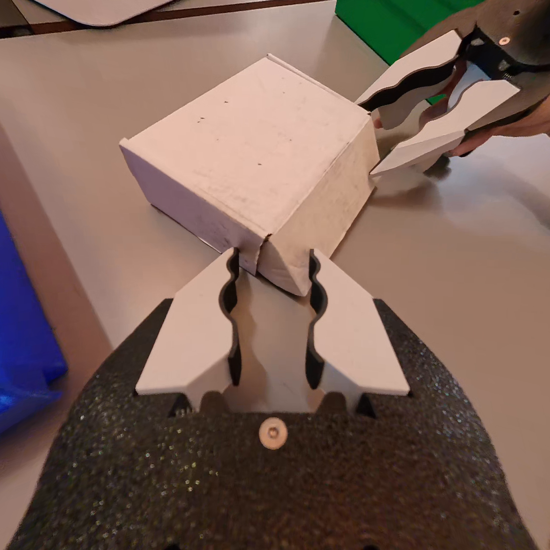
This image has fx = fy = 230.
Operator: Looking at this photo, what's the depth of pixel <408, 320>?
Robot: ~17.8 cm.
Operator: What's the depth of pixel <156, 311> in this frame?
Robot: ~8.7 cm.
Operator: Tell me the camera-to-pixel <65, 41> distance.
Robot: ~24.3 cm.
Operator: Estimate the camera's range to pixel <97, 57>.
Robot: ~24.2 cm.
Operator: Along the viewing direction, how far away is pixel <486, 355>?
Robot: ~17.6 cm.
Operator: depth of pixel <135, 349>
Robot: ~7.3 cm.
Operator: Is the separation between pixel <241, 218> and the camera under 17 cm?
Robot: Yes.
